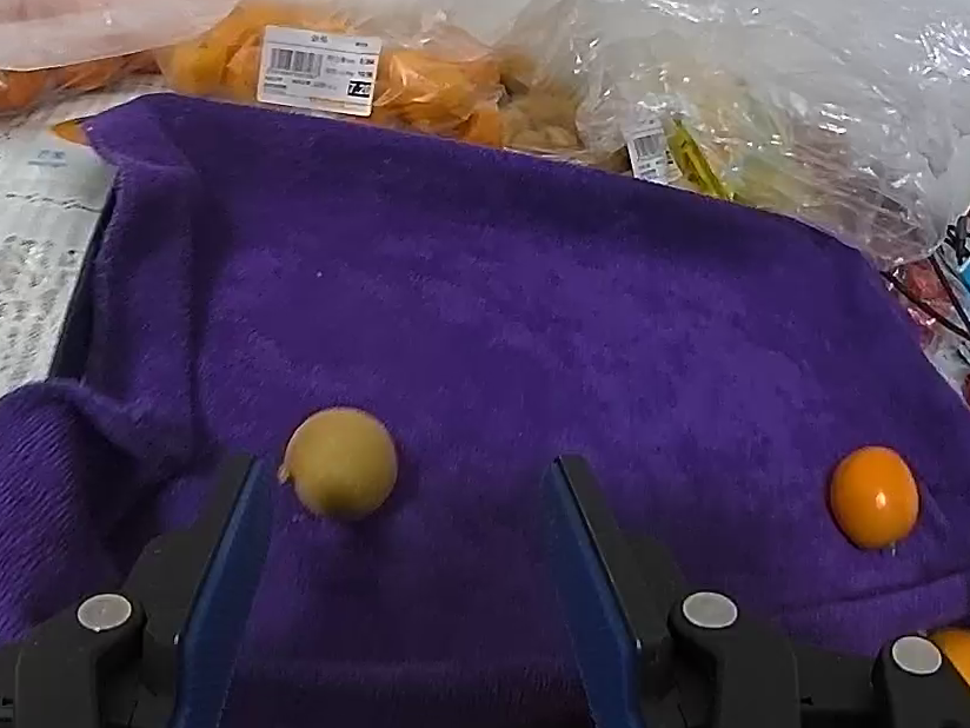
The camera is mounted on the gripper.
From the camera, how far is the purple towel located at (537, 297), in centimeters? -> 26.8 centimeters or so.
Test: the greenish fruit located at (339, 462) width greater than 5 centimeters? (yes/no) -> no
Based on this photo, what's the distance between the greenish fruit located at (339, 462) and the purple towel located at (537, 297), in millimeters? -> The distance is about 131 millimeters.
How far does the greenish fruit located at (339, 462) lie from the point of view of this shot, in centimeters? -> Approximately 16.0 centimeters.
